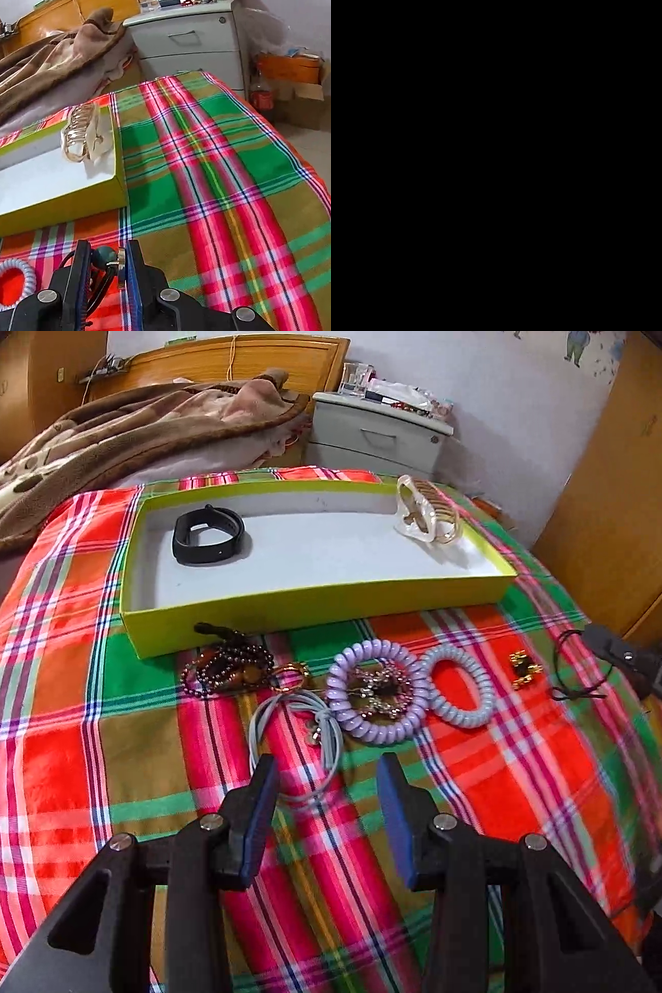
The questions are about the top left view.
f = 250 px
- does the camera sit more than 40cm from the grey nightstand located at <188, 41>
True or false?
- True.
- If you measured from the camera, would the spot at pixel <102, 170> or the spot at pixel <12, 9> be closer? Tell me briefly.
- I'd say the spot at pixel <102, 170>.
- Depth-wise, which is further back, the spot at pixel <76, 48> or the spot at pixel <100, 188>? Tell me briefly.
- The spot at pixel <76, 48>.
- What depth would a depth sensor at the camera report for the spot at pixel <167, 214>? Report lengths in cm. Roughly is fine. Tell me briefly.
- Close to 19cm.
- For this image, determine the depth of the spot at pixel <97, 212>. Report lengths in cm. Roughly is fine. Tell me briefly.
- Somewhere near 20cm.
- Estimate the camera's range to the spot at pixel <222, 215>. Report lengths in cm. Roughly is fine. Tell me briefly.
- The spot at pixel <222, 215> sits about 18cm away.
